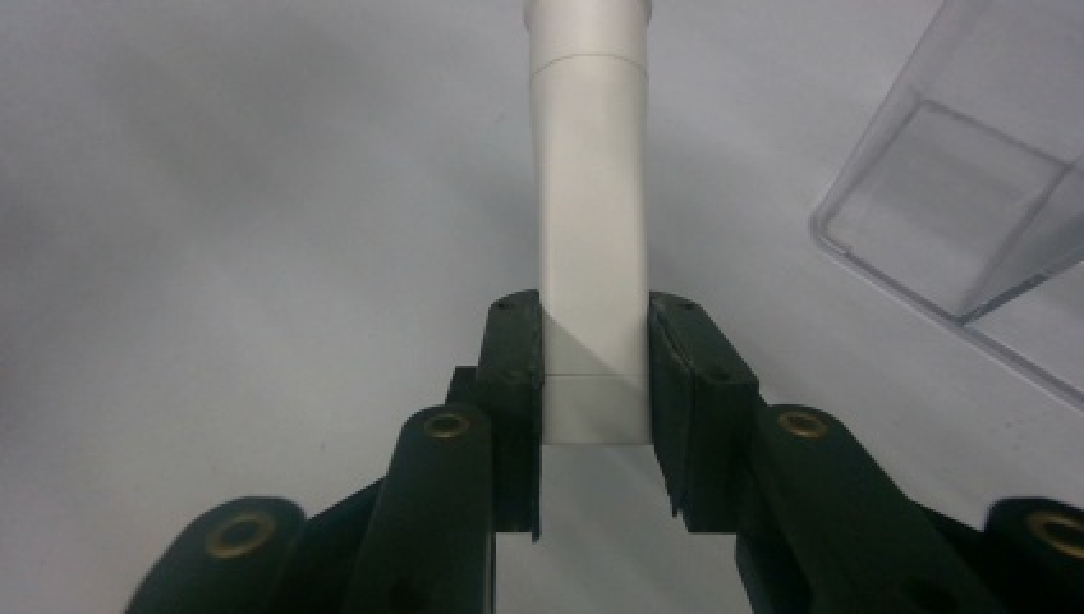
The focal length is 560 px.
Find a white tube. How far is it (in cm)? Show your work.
Location: (589, 47)
Edge pixels: (541, 221), (644, 220)
Span in pixels = √((644 - 541)² + (221 - 220)²) = 103 px
Actual span ≈ 1.6 cm
Distance from the camera = focal length · actual span / span in pixels = 560 · 1.6 / 103 = 8.7 cm
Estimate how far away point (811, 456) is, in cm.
6.2
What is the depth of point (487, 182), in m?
0.17
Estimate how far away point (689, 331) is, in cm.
8.4
